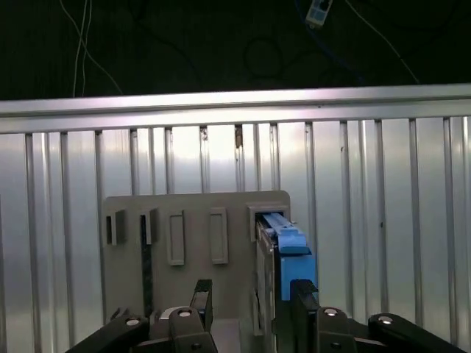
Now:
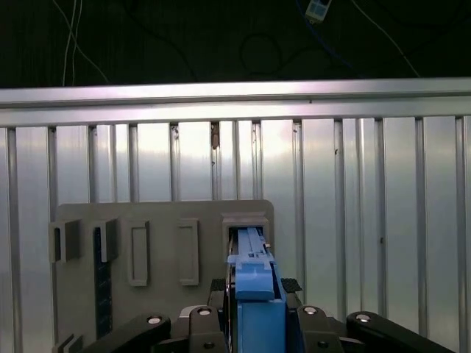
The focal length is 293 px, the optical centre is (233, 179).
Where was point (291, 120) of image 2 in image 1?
[303, 123]
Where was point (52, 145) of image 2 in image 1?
[98, 146]
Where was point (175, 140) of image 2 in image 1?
[204, 141]
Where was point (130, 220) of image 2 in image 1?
[168, 209]
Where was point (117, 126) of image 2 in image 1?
[154, 129]
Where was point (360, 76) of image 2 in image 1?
[359, 78]
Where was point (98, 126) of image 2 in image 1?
[139, 130]
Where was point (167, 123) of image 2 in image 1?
[197, 127]
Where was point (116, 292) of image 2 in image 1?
[156, 271]
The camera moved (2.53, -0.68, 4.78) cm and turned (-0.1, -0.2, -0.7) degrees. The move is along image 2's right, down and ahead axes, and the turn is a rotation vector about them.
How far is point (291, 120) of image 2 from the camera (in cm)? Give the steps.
Same point in image 1: (303, 123)
Lens distortion: small
Corrected for the turn = (303, 123) rotated by (0.1, 0.2, 0.7) degrees = (305, 123)
Parallax in x = 305 − 291 = 14 px
Pixels from centre = 305 − 233 = 72 px
Depth = (focal length × move right − pixels from centre × move ahead) / parallax = (293 × 2.53 − 72 × 4.78) / 14 = (741.29 − 344.16) / 14 = 397.13 / 14 = 28.4 cm
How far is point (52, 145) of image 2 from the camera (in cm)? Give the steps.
Same point in image 1: (98, 146)
Lens distortion: small
Corrected for the turn = (98, 146) rotated by (0.1, 0.2, 0.7) degrees = (100, 144)
Parallax in x = 100 − 52 = 48 px
Pixels from centre = 100 − 233 = -133 px
Depth = (focal length × move right − pixels from centre × move ahead) / parallax = (293 × 2.53 − (-133) × 4.78) / 48 = (741.29 − (-635.74)) / 48 = 1377.03 / 48 = 28.7 cm
